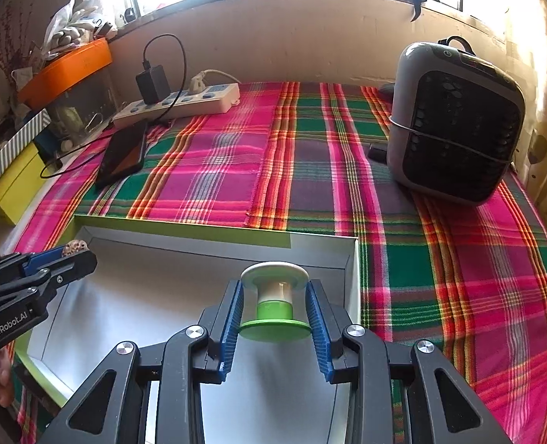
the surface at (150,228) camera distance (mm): 153
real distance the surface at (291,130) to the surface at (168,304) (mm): 231
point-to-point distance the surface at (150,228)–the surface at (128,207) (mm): 88
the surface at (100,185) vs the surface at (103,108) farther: surface at (103,108)
